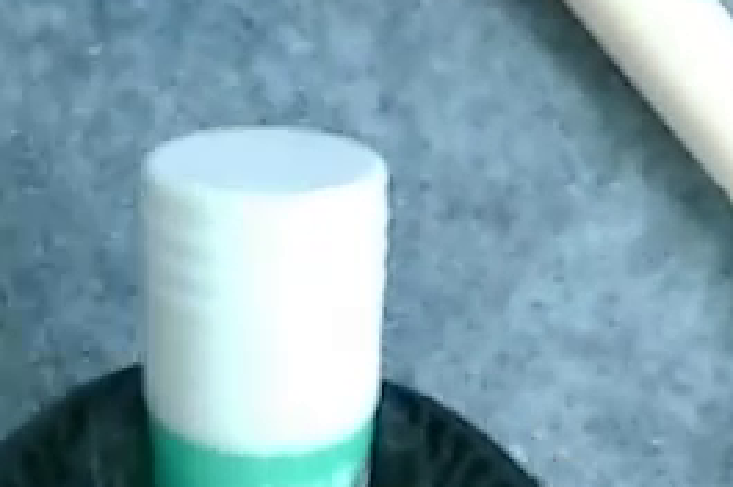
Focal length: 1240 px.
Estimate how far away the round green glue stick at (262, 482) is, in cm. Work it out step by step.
True size ≈ 1.9 cm
Edge pixels: (156, 482), (363, 482)
Size in the image = 363 − 156 = 207 px
Depth = focal length × true size / size in the image = 1240 × 1.9 / 207 = 11.4 cm
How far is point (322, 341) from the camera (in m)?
0.108
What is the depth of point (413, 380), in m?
0.145
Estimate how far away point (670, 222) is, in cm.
14.1
